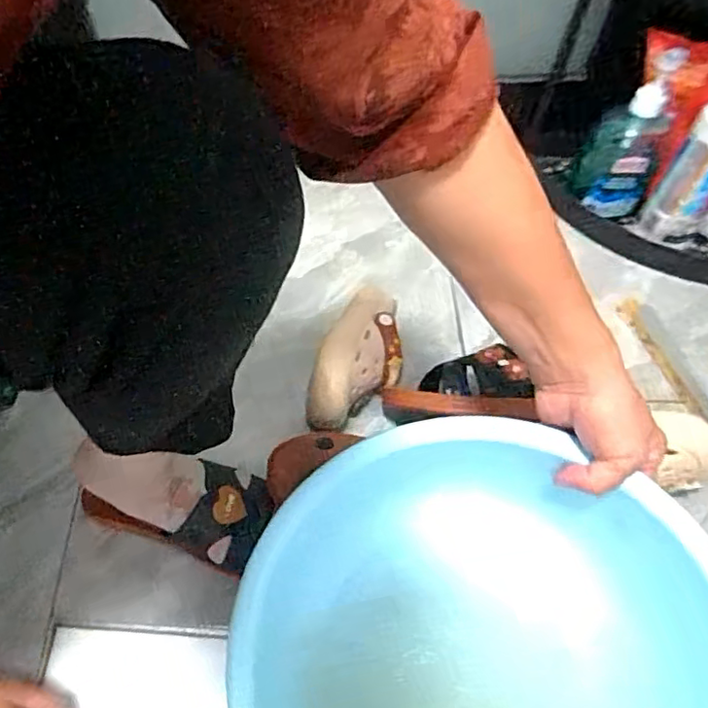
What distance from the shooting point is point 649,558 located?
44.6 centimetres

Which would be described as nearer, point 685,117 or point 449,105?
point 449,105

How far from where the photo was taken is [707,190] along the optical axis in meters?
0.727

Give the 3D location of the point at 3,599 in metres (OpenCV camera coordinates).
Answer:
(-0.331, 0.232, 0.492)

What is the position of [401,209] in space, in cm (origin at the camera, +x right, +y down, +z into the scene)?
(2.3, -8.6, 39.5)

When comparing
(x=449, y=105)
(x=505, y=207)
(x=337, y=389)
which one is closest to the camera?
(x=449, y=105)

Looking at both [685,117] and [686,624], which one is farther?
[685,117]

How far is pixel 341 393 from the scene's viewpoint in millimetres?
580

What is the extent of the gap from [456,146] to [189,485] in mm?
327

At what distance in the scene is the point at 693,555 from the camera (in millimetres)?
429

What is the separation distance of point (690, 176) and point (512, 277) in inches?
17.63

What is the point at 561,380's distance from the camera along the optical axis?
1.410ft

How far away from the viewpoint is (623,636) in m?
0.443

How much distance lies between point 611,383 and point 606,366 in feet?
0.040

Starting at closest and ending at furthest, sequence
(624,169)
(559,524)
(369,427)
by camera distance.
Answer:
(559,524) → (369,427) → (624,169)

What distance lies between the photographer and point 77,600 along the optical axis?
495 mm

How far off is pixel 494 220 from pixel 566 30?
559mm

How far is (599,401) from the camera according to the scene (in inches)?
16.61

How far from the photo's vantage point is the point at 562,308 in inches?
15.79

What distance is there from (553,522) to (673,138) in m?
0.548

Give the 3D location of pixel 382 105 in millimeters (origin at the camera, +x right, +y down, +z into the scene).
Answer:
(9, -115, 308)

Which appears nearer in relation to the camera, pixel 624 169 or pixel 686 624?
pixel 686 624

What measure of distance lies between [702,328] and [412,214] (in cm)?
49.6
